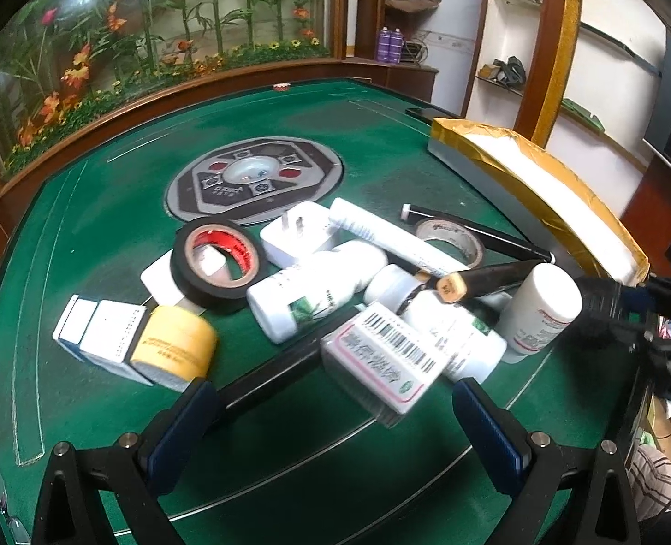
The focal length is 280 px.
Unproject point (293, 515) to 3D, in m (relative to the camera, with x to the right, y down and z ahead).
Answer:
(-0.018, 0.099, 0.084)

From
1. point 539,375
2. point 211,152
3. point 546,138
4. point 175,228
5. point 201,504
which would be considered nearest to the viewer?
point 201,504

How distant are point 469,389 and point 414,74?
153.2 cm

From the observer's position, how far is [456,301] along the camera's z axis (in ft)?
0.390

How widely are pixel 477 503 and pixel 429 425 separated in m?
0.049

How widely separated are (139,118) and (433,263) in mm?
1098

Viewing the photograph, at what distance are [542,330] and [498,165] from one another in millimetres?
171

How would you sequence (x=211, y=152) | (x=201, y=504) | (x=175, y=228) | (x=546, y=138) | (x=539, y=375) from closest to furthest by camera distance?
(x=201, y=504)
(x=539, y=375)
(x=175, y=228)
(x=211, y=152)
(x=546, y=138)

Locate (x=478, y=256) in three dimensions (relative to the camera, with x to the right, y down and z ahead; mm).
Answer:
(92, -12, 168)

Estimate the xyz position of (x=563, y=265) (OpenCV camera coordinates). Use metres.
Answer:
(0.185, -0.010, 0.177)

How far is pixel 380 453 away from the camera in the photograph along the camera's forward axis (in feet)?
0.344

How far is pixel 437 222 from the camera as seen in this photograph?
0.190m

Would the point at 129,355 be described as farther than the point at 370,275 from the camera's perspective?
No

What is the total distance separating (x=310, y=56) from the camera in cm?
100.8

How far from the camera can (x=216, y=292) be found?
0.128 metres

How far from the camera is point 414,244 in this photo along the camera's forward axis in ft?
0.469

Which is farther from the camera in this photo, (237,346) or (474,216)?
(474,216)

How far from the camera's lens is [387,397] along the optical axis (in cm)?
9.4

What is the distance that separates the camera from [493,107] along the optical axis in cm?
101.0

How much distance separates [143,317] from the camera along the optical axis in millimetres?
111

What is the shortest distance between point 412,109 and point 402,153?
0.588 ft

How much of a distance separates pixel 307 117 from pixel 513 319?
1.228 feet

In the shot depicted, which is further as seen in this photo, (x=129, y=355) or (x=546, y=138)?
(x=546, y=138)
